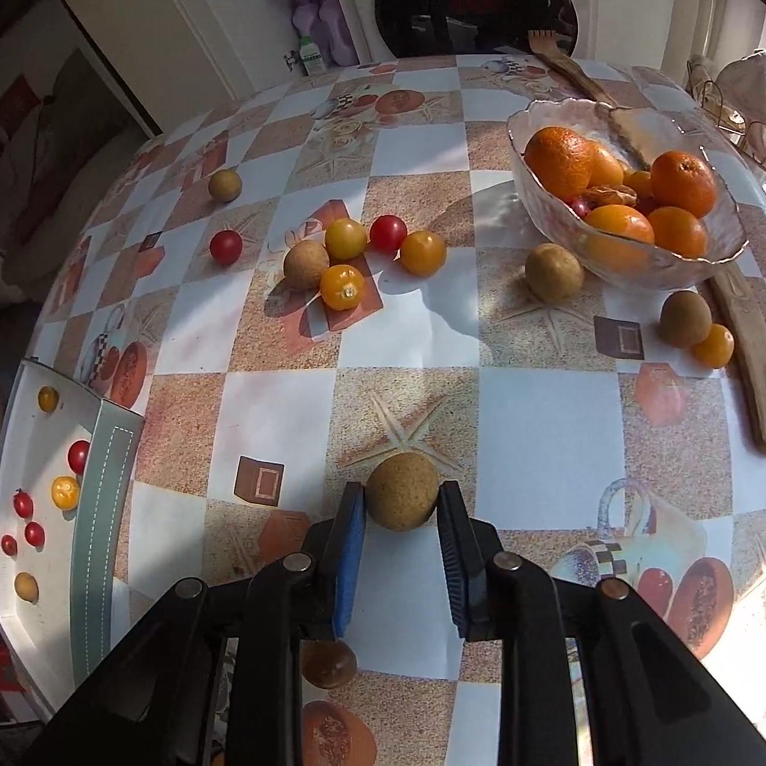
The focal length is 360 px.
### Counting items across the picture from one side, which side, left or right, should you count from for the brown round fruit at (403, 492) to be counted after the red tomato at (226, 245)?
left

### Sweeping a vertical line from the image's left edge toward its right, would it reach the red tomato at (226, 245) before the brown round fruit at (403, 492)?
yes

